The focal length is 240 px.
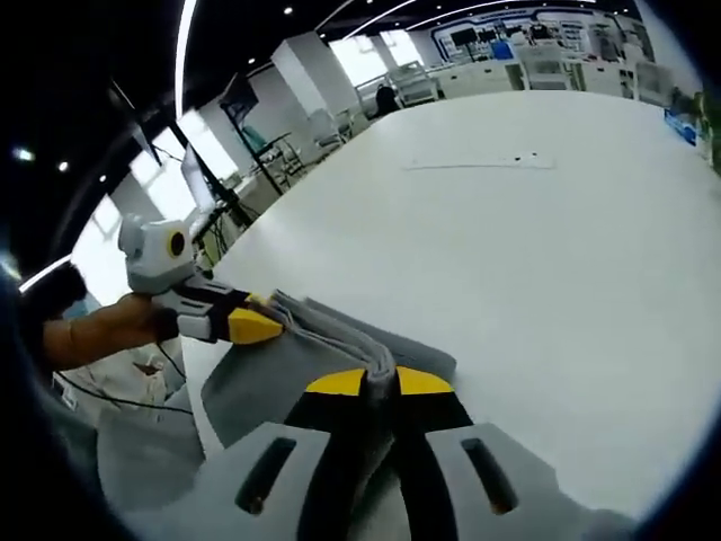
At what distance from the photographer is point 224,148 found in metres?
3.498

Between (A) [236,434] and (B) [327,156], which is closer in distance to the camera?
(A) [236,434]

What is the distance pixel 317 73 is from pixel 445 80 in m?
2.619

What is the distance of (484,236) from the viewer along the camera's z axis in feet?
0.752

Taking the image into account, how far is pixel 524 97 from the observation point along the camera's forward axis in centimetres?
48.7

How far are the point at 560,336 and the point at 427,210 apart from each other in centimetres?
22.7

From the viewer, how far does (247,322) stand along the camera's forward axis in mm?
178

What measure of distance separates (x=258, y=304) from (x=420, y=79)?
9.537 ft

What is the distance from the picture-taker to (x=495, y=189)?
0.888 feet

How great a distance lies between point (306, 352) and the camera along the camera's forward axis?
0.549 ft

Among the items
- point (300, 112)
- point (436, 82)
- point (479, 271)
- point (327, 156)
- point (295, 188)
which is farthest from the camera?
point (300, 112)

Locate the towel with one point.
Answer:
(282, 371)

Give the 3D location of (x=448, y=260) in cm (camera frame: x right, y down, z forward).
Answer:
(7.6, -0.2, 23.1)

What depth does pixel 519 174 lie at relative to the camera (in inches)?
10.57

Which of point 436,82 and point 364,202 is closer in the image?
point 364,202

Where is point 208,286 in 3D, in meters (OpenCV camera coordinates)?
(-0.177, 0.026, 0.212)

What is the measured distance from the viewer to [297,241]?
1.397 ft

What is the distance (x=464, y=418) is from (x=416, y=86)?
3005 mm
